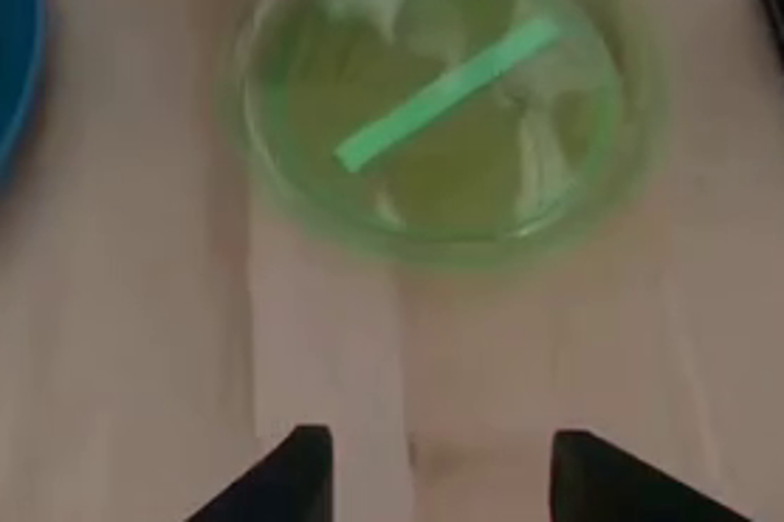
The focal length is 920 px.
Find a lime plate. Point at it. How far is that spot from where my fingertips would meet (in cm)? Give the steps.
Where the fingertips would meet: at (459, 483), depth ≈ 11.0 cm
Lime plate: at (435, 102), depth ≈ 33.2 cm
Forward = object depth - fingertip depth = 33.2 - 11.0 = 22.2 cm
Right of the fingertips ≈ 1.2 cm
Down from the fingertips ≈ -9.9 cm
Total distance = sqrt(forward^2 + right^2 + down^2) = sqrt(22.2^2 + 1.2^2 + (-9.9)^2) = 24.3 cm
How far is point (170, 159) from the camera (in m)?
0.324
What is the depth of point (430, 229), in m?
0.311
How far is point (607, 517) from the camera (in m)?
0.086
